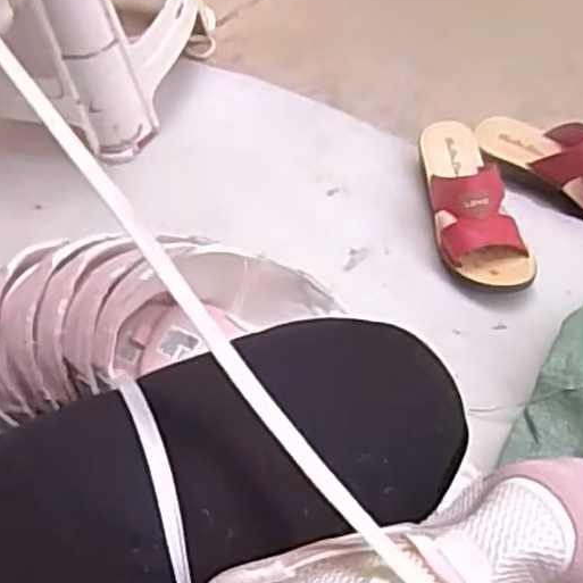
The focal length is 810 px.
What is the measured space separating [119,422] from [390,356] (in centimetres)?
14.1

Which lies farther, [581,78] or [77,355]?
[581,78]

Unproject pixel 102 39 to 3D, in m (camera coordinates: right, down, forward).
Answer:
(-0.203, -0.271, 0.911)

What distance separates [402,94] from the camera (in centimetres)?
102.2

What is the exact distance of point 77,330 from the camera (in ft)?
1.742

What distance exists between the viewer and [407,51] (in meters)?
1.062

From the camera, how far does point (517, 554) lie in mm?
322

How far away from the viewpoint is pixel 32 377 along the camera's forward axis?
548 millimetres

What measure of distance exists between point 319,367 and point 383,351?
1.36 inches

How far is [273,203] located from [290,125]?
0.402 feet

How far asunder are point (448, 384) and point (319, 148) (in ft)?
1.988

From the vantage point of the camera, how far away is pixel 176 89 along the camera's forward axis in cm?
106.7

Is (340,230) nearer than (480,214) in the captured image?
No

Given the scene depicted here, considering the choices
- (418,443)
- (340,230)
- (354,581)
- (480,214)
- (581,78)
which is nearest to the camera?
(354,581)

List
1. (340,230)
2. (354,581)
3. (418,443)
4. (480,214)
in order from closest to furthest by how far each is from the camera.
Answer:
(354,581), (418,443), (480,214), (340,230)

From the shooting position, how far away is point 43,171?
3.371 feet

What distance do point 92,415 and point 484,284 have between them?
531 mm

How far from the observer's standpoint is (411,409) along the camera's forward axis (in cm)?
40.5

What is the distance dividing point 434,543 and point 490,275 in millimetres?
535

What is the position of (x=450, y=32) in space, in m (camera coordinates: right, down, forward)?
(0.209, -0.337, 1.078)

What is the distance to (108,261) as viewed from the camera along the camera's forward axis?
56.0 cm

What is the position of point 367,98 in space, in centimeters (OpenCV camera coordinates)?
(9.6, -23.9, 102.9)

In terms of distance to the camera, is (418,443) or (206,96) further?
(206,96)
